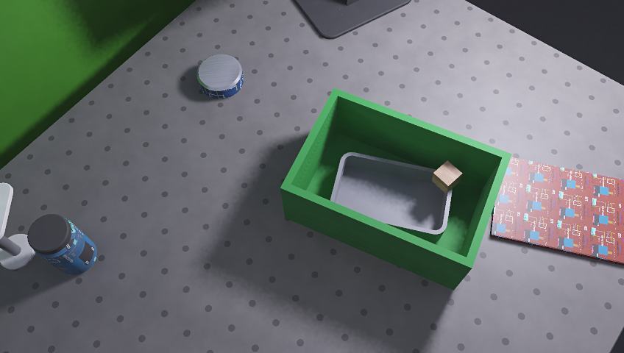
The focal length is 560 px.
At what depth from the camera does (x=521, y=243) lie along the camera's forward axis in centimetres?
92.2

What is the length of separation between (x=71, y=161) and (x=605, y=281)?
92.8cm

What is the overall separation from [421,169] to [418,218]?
82 mm

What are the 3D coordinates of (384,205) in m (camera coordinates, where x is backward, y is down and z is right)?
(-0.950, 0.049, 0.123)

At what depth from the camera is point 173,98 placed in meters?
1.06

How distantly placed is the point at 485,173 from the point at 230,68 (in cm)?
49.7

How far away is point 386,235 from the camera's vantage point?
32.22 inches

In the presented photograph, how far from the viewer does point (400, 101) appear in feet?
3.44

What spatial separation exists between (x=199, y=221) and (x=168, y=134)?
0.19 m

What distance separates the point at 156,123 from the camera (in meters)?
1.04

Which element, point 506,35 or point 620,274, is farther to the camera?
point 506,35

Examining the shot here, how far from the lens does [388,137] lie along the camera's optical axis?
37.60 inches

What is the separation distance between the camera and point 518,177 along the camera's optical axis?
965 mm

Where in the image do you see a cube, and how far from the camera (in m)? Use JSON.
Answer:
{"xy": [447, 176], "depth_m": 0.892}

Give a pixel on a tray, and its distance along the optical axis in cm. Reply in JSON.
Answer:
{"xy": [393, 194], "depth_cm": 95.9}

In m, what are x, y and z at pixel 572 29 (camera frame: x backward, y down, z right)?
(-1.937, -0.511, 0.902)

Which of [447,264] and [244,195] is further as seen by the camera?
[244,195]

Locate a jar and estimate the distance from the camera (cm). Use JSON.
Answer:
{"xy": [62, 244], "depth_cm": 81.4}

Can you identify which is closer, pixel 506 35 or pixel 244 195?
pixel 244 195

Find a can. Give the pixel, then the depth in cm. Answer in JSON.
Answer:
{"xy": [220, 76], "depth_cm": 103.8}

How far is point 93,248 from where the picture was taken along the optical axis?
2.981 feet
